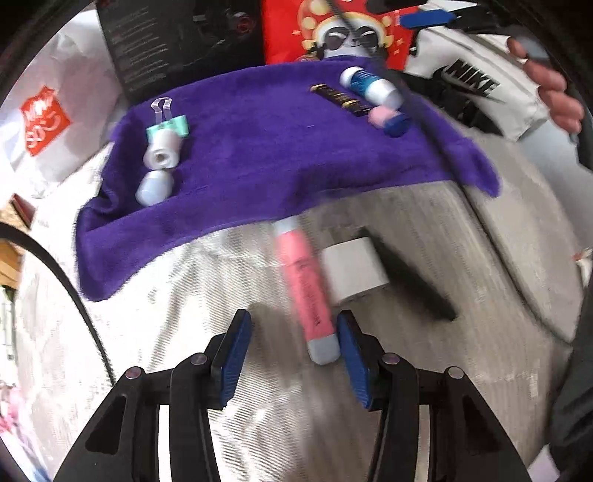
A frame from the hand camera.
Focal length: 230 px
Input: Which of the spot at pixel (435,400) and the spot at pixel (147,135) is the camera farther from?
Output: the spot at pixel (147,135)
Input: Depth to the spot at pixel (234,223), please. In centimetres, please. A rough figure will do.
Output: 14 cm
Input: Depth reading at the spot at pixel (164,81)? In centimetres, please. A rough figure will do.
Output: 20 cm
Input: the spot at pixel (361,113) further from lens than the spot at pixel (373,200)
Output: yes
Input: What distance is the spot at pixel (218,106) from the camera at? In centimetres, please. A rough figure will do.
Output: 22 cm
